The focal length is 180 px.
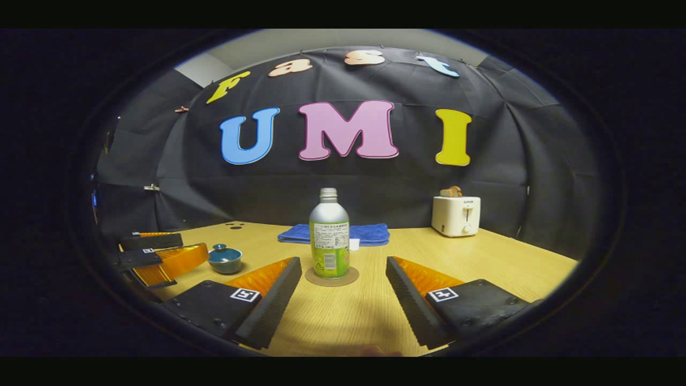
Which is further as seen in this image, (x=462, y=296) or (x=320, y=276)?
(x=320, y=276)

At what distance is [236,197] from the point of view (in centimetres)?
62.9

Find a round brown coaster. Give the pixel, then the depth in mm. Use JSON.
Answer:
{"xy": [332, 277], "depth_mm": 270}

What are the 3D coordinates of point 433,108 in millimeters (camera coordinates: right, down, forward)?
(353, -403, 518)

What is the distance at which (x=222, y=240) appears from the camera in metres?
0.421

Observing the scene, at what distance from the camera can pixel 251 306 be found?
0.198 ft

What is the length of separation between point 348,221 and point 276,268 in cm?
17.3

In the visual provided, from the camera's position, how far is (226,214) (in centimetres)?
62.3

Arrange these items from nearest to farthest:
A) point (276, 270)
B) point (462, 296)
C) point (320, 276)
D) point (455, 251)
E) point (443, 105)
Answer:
point (462, 296), point (276, 270), point (320, 276), point (455, 251), point (443, 105)

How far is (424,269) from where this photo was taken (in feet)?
0.369

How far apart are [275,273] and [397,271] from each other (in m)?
0.094

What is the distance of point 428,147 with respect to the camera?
1.828ft

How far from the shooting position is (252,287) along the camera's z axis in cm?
8.5

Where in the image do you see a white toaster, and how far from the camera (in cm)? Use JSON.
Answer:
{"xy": [455, 215], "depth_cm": 42.7}

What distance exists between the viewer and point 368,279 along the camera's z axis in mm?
267

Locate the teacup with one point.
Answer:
[225, 259]

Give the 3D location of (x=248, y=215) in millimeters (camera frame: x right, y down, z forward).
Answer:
(-424, 89, 660)

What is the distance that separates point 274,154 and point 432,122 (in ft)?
2.119

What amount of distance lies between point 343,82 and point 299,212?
25.53 inches

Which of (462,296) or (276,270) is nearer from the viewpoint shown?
(462,296)
